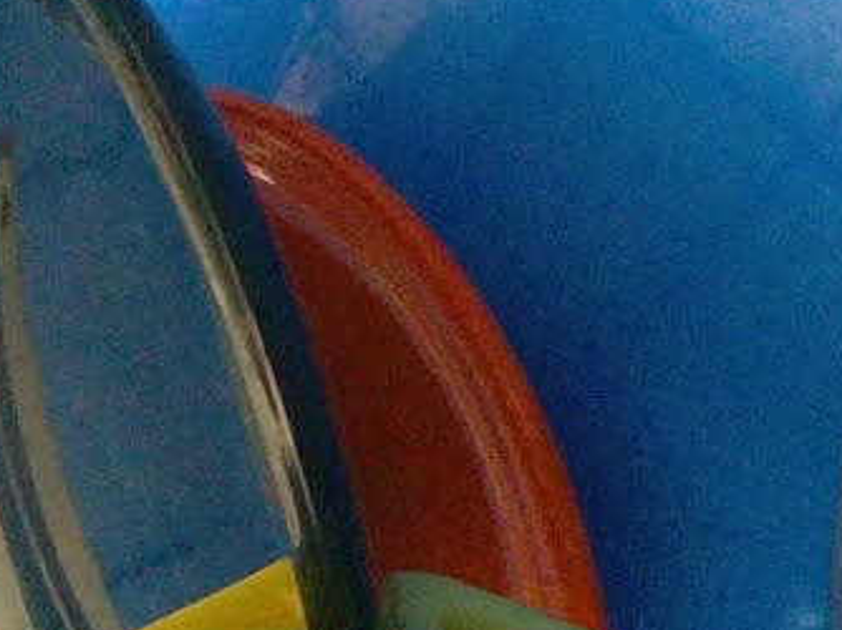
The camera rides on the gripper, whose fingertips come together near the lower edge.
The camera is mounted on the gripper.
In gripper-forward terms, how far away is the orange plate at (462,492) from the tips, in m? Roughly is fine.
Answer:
0.02 metres
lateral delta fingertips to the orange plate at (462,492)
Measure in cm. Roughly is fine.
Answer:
1 centimetre to the right
